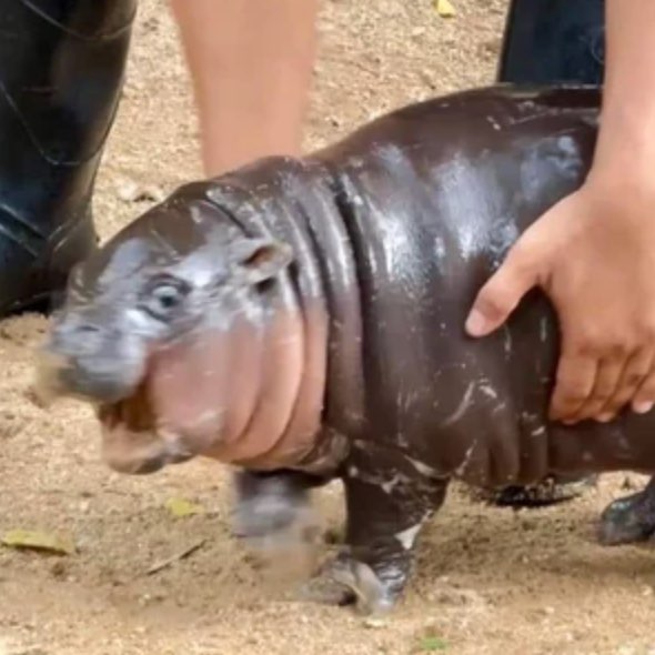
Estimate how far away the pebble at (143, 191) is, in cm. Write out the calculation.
Edge pixels: (117, 192), (164, 192)
Physical span: about 4.8 cm
Span in pixels = 164 - 117 = 47 px
Focal length: about 3430 px
Distance = focal length * physical span / span in pixels = 3430 * 4.8 / 47 = 350.3 cm
